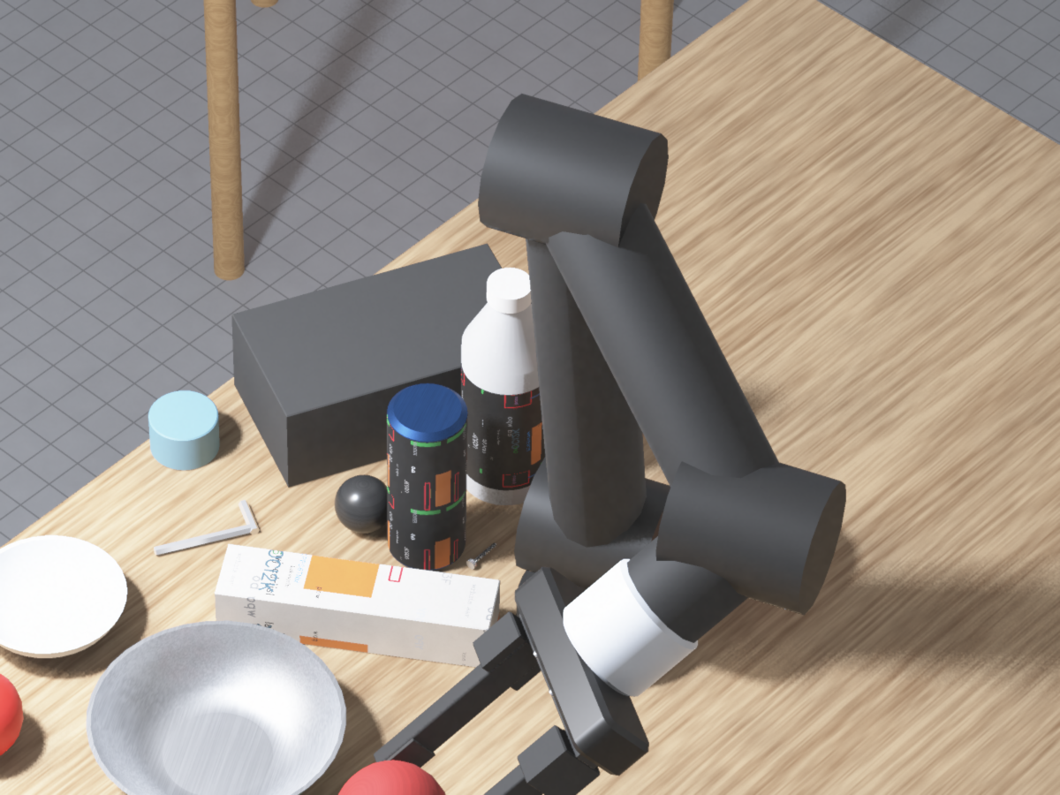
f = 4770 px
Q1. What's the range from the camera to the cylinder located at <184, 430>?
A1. About 3.26 m.

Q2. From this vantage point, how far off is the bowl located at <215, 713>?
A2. The camera is 3.12 m from the bowl located at <215, 713>.

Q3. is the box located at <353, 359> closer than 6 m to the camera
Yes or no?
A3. yes

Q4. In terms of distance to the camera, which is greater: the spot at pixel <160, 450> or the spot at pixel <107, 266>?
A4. The spot at pixel <107, 266> sits farther back.

